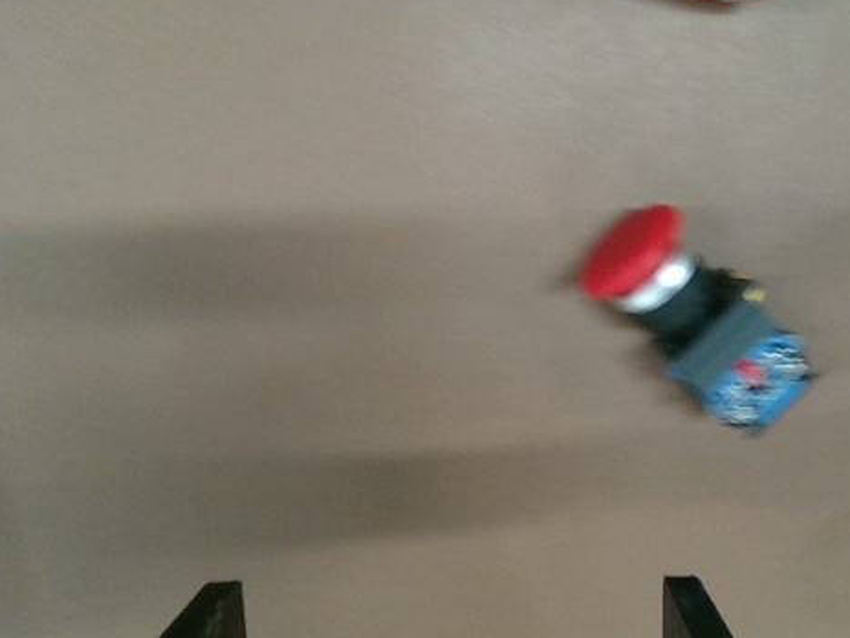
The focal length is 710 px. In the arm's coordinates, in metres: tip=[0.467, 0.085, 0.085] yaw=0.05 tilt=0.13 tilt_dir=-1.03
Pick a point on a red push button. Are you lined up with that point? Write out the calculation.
Red push button: pixel (698, 312)
Spot straight below the gripper: (451, 441)
Gap right in the picture: about 0.080 m
Gap up in the picture: about 0.050 m
Picture right, in the arm's axes = (cos(yaw), sin(yaw)) = (cos(0.05), sin(0.05)) = (0.999, 0.050)
Picture up, in the arm's axes = (-sin(yaw), cos(yaw)) = (-0.050, 0.999)
Move = gap right * picture right + gap up * picture up = 0.080 * (0.999, 0.050) + 0.050 * (-0.050, 0.999) = (0.077, 0.054) m
Goal = tip + move = (0.467, 0.085) + (0.077, 0.054) = (0.544, 0.139) m
Distance to move = sqrt(0.077^2 + 0.054^2) = 0.094 m
Lined up (within 0.02 m)? 0.094 >= 0.02, so no
